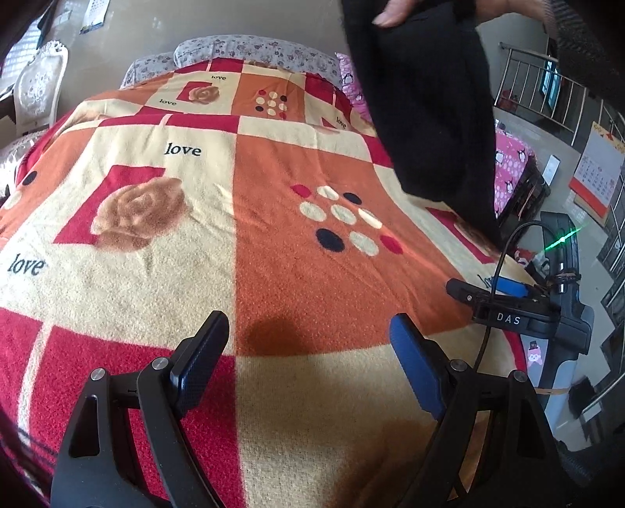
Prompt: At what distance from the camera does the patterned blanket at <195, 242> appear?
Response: 0.177 meters

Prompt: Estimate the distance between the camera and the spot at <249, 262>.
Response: 0.178 meters

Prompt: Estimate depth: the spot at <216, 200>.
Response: 0.236 meters

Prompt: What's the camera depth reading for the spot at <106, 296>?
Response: 0.113 meters

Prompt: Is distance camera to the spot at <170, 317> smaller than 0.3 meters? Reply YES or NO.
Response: YES

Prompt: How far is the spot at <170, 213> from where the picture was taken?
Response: 0.196 meters

